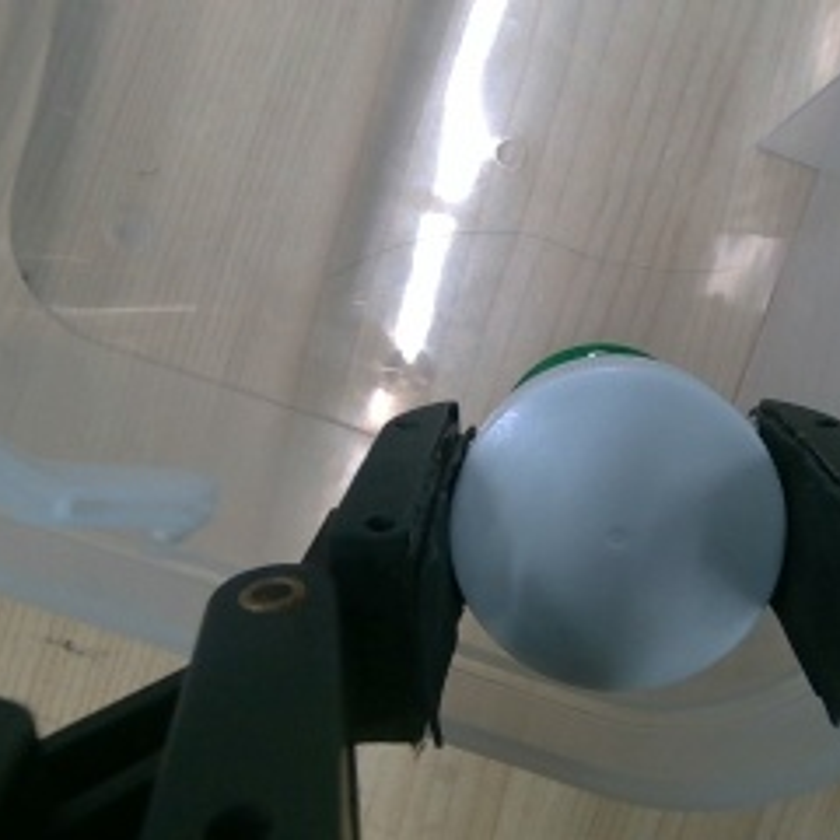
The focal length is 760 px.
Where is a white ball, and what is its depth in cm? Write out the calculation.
Pixel: (617, 516)
Opposite edges: (453, 523), (782, 523)
Size in the image = 782 − 453 = 329 px
Physical size ≈ 3.8 cm
Depth = focal length × physical size / size in the image = 760 × 3.8 / 329 = 8.8 cm
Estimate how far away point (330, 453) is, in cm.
18.2
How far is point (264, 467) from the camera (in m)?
0.183
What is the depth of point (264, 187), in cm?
17.3
